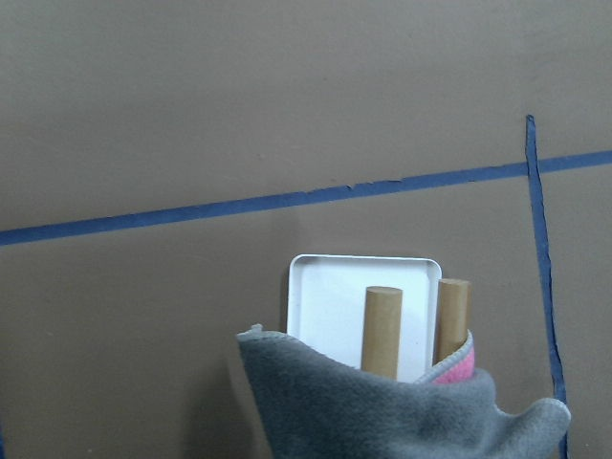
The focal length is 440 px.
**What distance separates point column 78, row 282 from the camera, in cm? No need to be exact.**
31 centimetres.

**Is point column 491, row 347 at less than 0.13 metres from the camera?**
Nope.

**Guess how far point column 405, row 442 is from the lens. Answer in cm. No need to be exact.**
16 centimetres.

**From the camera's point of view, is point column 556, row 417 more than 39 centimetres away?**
Nope.

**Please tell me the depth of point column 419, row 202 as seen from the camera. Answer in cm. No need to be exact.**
32 centimetres.

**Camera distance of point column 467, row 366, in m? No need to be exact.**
0.20 metres.

